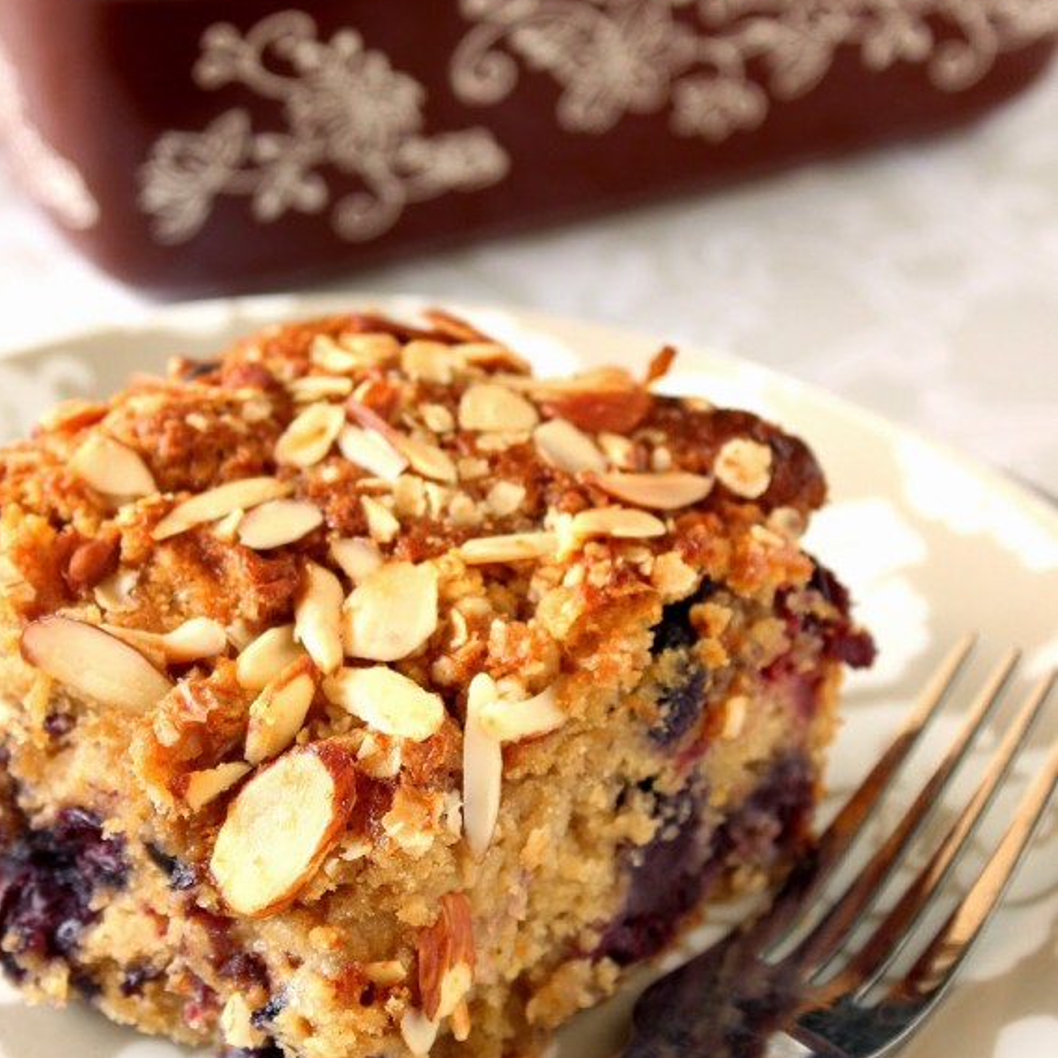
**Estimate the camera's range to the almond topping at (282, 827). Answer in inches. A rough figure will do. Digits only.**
12

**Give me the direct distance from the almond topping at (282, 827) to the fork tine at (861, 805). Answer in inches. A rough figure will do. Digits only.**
3

